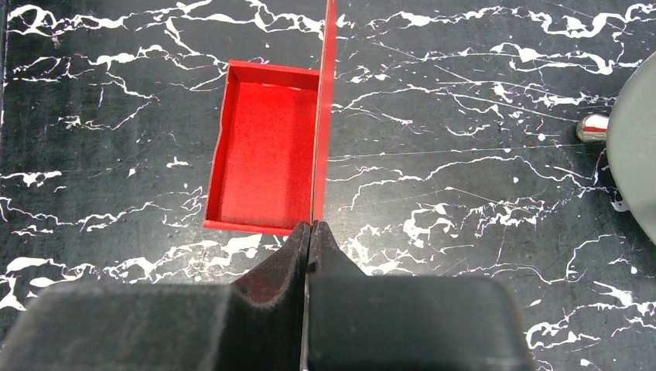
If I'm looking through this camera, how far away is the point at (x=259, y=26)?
290 mm
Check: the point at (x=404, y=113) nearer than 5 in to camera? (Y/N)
N
